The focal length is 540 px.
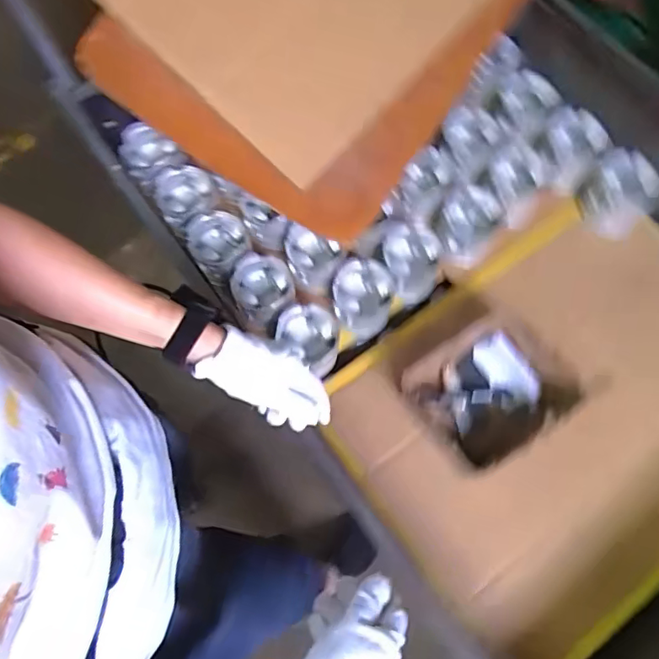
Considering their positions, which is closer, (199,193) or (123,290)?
(123,290)

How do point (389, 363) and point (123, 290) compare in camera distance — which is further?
point (389, 363)

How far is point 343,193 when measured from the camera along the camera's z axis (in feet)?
2.81

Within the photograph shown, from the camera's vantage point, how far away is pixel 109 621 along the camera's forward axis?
381mm

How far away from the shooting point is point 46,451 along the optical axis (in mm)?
279

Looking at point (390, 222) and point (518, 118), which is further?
point (518, 118)

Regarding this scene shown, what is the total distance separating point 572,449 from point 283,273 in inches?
21.33

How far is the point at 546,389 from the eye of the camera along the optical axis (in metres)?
0.75

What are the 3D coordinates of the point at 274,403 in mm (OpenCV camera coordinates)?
(-51, 68, 501)

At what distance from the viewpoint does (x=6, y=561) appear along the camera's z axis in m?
0.24

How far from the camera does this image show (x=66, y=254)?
0.43m

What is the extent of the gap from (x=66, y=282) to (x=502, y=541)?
72.2 centimetres

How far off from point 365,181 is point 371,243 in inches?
3.71

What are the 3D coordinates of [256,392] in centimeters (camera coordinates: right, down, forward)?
(-6.7, 5.7, 49.5)

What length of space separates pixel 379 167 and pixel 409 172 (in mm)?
89

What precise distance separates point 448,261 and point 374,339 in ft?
0.58

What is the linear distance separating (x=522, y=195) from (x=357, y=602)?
2.243 ft

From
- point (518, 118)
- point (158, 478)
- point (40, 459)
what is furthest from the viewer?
point (518, 118)

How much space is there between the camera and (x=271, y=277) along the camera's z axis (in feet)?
2.68

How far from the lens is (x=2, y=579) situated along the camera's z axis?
235 mm

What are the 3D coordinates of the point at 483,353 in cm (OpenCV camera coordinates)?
(22.5, 3.5, 79.2)

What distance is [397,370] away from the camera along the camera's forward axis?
2.800 feet

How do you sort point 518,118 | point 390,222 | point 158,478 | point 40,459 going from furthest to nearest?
point 518,118, point 390,222, point 158,478, point 40,459
